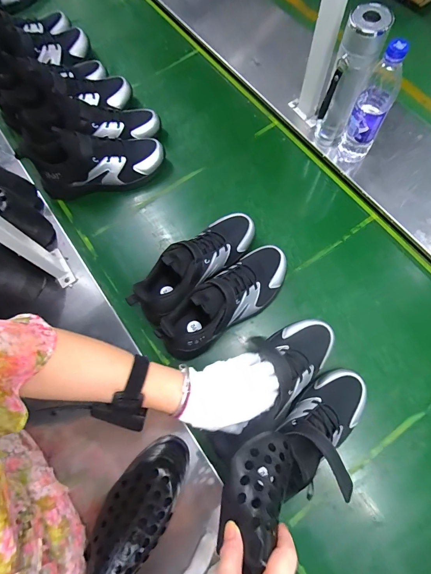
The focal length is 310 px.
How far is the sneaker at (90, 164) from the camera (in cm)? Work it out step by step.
Edge pixels: (17, 150), (161, 165)
Real size across the view ≈ 31.2 cm
Apparent size = √((161 − 17)² + (165 − 150)²) = 145 px
Distance = focal length × real size / apparent size = 310 × 31.2 / 145 = 66.7 cm
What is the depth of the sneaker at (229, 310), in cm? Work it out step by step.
Edge pixels: (164, 345), (286, 258)
Real size across the view ≈ 28.2 cm
Apparent size = √((286 − 164)² + (345 − 258)²) = 150 px
Distance = focal length × real size / apparent size = 310 × 28.2 / 150 = 58.3 cm
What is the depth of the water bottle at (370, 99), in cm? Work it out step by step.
Edge pixels: (406, 39), (341, 169)
Real size across the view ≈ 28.4 cm
Apparent size = √((406 − 341)² + (169 − 39)²) = 145 px
Distance = focal length × real size / apparent size = 310 × 28.4 / 145 = 60.7 cm
